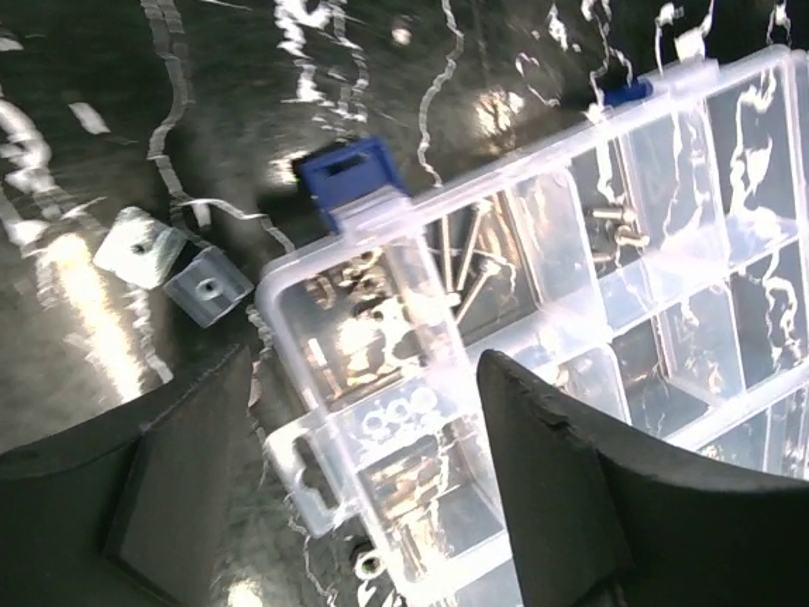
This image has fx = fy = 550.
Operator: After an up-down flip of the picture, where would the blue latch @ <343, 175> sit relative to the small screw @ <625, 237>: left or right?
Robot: Left
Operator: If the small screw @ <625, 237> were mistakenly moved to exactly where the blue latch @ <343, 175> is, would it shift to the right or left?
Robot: Left
